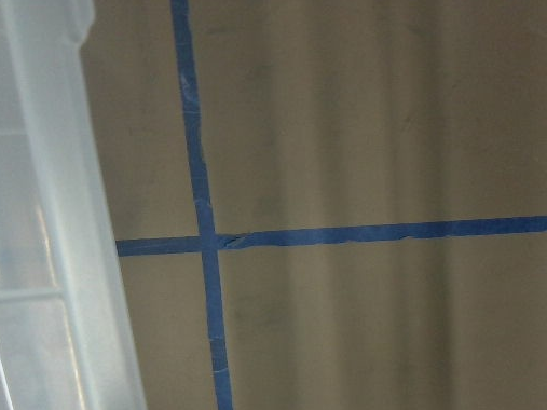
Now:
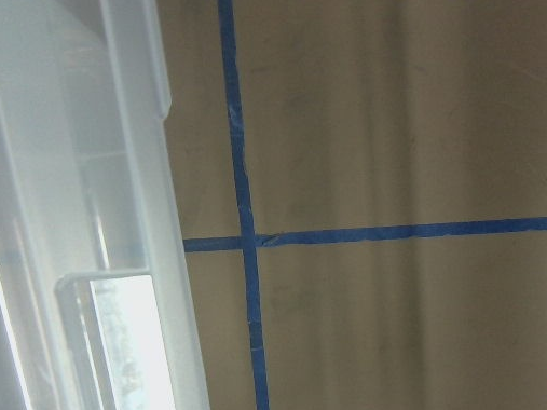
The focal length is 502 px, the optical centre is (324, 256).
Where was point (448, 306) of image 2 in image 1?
[449, 321]
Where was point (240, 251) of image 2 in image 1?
[197, 255]
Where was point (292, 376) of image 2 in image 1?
[263, 403]
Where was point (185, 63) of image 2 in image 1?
[125, 21]
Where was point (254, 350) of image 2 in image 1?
[216, 372]
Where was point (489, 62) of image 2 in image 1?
[501, 22]
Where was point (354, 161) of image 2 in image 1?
[335, 145]
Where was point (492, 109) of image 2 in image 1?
[505, 81]
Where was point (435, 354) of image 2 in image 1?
[433, 377]
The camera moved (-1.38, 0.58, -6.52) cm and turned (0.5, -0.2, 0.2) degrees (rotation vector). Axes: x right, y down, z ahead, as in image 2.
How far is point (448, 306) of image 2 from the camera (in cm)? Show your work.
Same point in image 1: (449, 321)
Lens distortion: small
Corrected for the turn = (449, 321) rotated by (-0.5, 0.2, -0.2) degrees = (451, 325)
Parallax in y = 325 - 306 = 19 px
Pixels from centre = 325 - 256 = 69 px
Depth = (focal length × move down - pixels from centre × move ahead) / parallax = (502 × 0.58 - 69 × (-6.52)) / 19 = (291.16 - (-449.88)) / 19 = 741.04 / 19 = 39.0 cm
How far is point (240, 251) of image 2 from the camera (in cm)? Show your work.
Same point in image 1: (197, 255)
Lens distortion: small
Corrected for the turn = (197, 255) rotated by (-0.5, 0.2, -0.2) degrees = (199, 260)
Parallax in x = 199 - 240 = -41 px
Pixels from centre = 199 - 324 = -125 px
Depth = (focal length × move right - pixels from centre × move ahead) / parallax = (502 × (-1.38) - (-125) × (-6.52)) / (-41) = (-692.76 - 815) / (-41) = -1507.76 / (-41) = 36.8 cm
